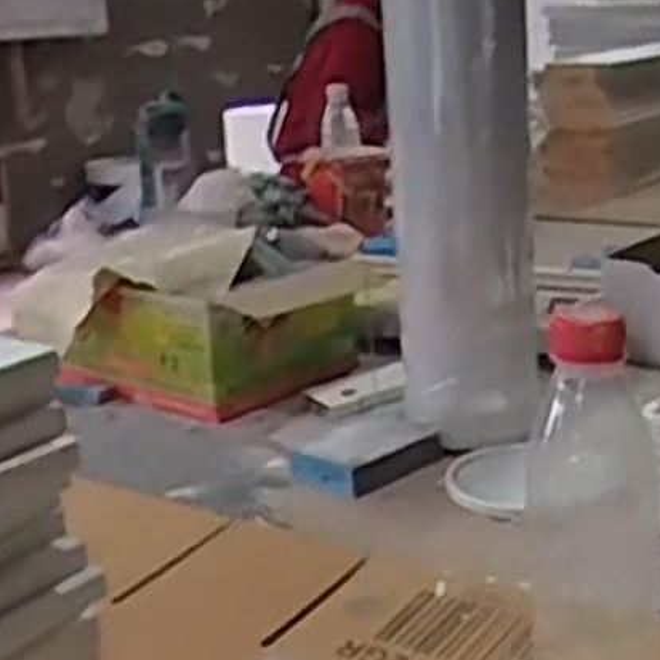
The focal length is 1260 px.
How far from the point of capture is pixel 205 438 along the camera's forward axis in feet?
3.483

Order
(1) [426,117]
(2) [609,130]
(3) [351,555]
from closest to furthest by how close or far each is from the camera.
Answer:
(3) [351,555] → (1) [426,117] → (2) [609,130]

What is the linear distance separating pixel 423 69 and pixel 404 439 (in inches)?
11.33

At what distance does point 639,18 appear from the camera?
2.371 meters

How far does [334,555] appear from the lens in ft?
2.733

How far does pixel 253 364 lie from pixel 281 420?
8.8 cm

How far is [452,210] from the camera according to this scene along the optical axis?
0.923 meters

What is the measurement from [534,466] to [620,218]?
948mm

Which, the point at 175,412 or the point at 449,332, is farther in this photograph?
the point at 175,412

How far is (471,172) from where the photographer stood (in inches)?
35.57

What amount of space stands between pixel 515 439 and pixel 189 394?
29.7cm

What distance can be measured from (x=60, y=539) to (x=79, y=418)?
0.608 m

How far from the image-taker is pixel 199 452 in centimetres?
103.9

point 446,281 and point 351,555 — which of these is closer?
point 351,555

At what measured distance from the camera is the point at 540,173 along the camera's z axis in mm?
1976

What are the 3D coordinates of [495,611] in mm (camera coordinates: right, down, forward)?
(96, 162, 723)

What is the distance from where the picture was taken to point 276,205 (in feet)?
5.710

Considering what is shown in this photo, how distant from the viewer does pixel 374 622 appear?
72.1 centimetres

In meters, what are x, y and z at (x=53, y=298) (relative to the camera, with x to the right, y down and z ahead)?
(-0.247, -0.028, 1.154)

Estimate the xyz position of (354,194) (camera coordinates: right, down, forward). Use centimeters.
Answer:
(3.5, -18.8, 174.6)

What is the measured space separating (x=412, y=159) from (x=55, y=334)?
1.235ft

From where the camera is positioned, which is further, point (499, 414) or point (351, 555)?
point (499, 414)

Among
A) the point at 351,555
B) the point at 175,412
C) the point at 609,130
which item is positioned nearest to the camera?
the point at 351,555
